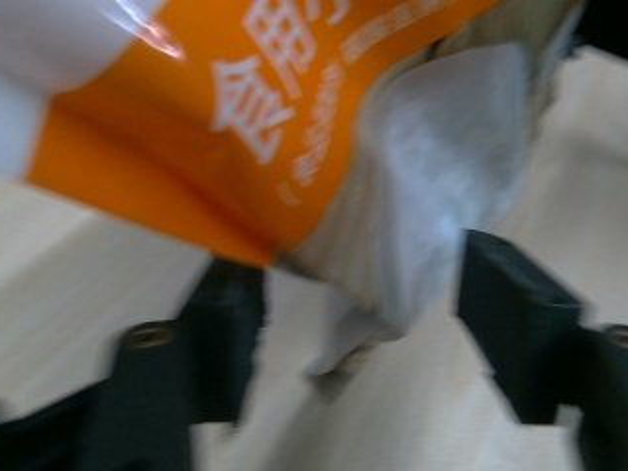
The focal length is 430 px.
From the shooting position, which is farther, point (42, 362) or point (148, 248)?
point (148, 248)

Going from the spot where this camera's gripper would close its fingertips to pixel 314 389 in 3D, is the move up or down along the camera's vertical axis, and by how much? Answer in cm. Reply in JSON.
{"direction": "down", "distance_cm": 4.5}

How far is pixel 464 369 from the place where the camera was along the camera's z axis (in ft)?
0.517

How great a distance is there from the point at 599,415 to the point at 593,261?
16.7 centimetres

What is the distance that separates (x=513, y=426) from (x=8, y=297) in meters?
0.183

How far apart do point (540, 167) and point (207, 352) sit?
0.233 meters

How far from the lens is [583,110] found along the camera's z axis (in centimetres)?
28.9

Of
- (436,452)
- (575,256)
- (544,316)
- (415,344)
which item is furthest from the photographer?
(575,256)

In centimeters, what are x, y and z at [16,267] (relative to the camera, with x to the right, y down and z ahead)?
(-11.0, 1.2, 15.9)

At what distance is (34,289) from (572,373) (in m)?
0.167

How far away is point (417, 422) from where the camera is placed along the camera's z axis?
0.144 meters

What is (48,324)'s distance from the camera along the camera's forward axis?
148 millimetres

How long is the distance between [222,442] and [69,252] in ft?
0.309

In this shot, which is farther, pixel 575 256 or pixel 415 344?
pixel 575 256

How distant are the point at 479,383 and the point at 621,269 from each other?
106 millimetres

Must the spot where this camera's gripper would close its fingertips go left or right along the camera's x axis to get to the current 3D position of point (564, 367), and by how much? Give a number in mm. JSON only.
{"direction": "right", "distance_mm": 32}

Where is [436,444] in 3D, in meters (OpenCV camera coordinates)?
(0.041, 0.070, 0.140)

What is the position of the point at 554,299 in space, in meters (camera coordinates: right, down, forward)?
(0.042, 0.011, 0.072)

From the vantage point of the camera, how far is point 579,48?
35.1 cm

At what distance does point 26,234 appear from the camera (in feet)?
0.552

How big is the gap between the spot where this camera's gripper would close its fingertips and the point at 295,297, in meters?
0.060

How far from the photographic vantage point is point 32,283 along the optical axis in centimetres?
15.6

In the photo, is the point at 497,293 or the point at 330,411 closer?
the point at 497,293

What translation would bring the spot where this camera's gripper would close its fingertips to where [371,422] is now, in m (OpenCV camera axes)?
(0.007, 0.055, 0.028)

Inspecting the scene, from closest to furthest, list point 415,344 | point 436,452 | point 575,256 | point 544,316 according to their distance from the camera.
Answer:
point 544,316 → point 436,452 → point 415,344 → point 575,256

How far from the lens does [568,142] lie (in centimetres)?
26.2

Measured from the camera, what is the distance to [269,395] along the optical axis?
143 mm
